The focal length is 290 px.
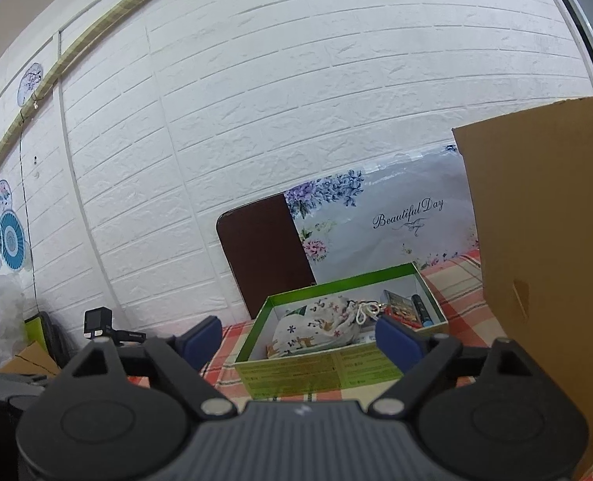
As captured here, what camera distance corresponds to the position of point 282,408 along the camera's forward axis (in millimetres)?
54

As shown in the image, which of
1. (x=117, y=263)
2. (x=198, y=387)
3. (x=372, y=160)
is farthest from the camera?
(x=117, y=263)

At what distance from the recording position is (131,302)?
65.5 centimetres

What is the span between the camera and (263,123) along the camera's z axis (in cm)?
56.4

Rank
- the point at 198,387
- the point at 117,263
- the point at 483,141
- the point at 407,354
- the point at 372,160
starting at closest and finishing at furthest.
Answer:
the point at 198,387
the point at 407,354
the point at 483,141
the point at 372,160
the point at 117,263

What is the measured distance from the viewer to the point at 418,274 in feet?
1.39

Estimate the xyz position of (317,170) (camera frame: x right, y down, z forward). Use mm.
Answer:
(42, -143, 579)

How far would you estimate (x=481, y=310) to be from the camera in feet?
1.17

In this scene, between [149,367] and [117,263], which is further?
[117,263]

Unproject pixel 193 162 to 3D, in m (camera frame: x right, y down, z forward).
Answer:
(-0.221, -0.170, 0.583)

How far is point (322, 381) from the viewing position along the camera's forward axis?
1.053 ft

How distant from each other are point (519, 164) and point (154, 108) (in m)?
0.68

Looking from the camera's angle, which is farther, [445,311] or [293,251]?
[293,251]

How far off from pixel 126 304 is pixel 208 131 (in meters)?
0.48

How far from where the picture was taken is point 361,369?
307 millimetres

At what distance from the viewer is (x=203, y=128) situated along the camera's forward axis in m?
0.57

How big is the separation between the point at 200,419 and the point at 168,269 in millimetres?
646

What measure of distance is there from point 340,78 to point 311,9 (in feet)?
0.65

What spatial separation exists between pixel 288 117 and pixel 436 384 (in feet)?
1.90

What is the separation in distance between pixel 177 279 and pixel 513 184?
2.155ft

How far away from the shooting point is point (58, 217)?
2.013 feet

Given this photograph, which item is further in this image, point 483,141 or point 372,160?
point 372,160

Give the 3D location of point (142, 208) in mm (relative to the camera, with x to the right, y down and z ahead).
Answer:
(-358, -76, 606)
